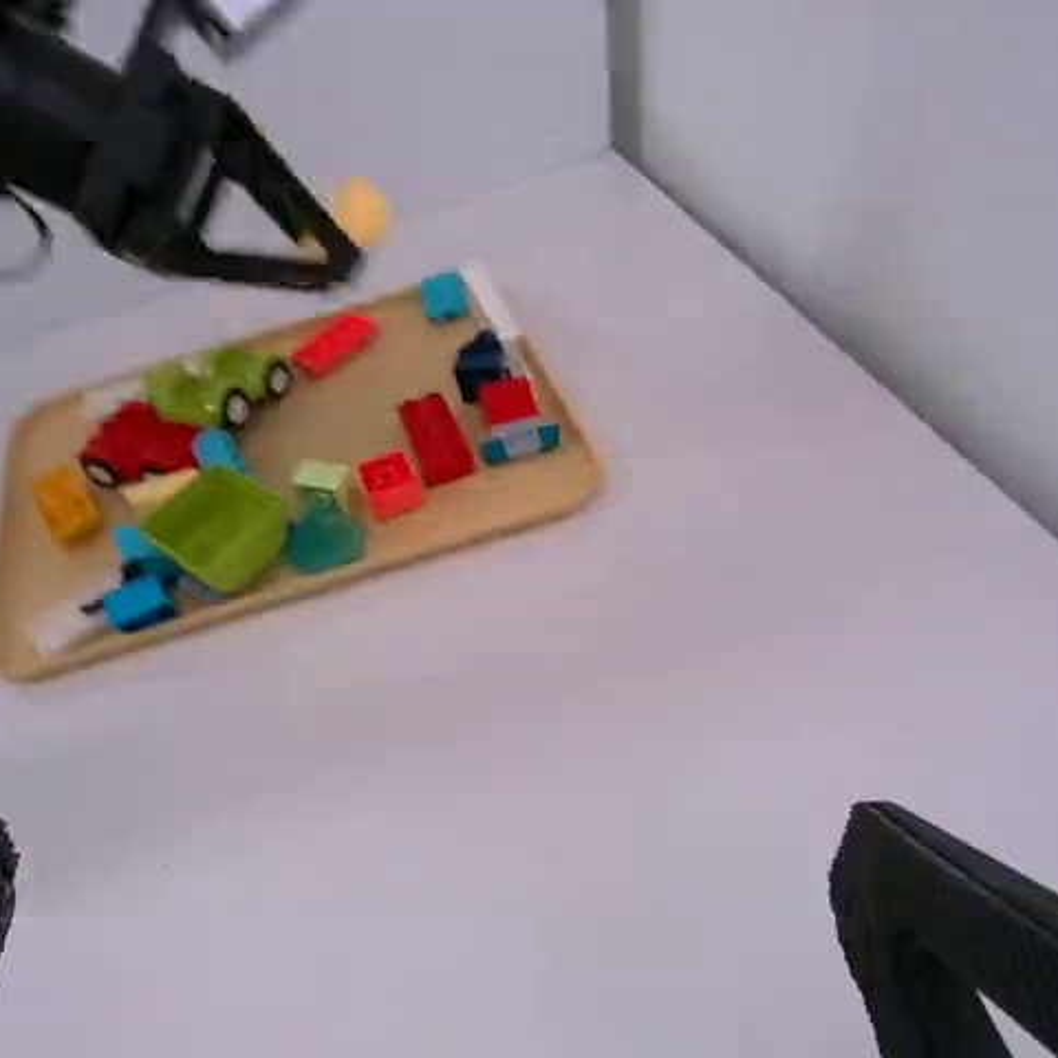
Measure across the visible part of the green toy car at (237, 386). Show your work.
Physical span ≈ 10.1 cm
Edges: (144, 386), (289, 386)
Span in the image = 289 - 144 = 145 px
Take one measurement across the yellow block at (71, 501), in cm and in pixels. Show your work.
Physical span ≈ 3.5 cm
Edges: (40, 517), (90, 492)
Span in the image = √((90 - 40)² + (517 - 492)²) = 56 px
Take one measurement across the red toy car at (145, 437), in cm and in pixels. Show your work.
Physical span ≈ 7.5 cm
Edges: (80, 454), (190, 427)
Span in the image = √((190 - 80)² + (454 - 427)²) = 113 px
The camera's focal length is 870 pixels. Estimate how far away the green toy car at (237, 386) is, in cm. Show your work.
Depth = focal length × physical span / span in the image = 870 × 10.1 / 145 = 60.6 cm
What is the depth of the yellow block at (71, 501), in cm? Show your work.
Depth = focal length × physical span / span in the image = 870 × 3.5 / 56 = 54.4 cm
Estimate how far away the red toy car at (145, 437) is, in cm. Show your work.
Depth = focal length × physical span / span in the image = 870 × 7.5 / 113 = 57.7 cm
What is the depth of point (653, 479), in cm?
51.0
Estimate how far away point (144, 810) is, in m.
0.42
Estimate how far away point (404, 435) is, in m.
0.57
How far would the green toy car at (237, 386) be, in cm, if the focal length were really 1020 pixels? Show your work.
Depth = focal length × physical span / span in the image = 1020 × 10.1 / 145 = 71.0 cm
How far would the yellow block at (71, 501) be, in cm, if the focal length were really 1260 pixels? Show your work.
Depth = focal length × physical span / span in the image = 1260 × 3.5 / 56 = 78.8 cm
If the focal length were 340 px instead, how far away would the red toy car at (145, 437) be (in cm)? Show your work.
Depth = focal length × physical span / span in the image = 340 × 7.5 / 113 = 22.6 cm
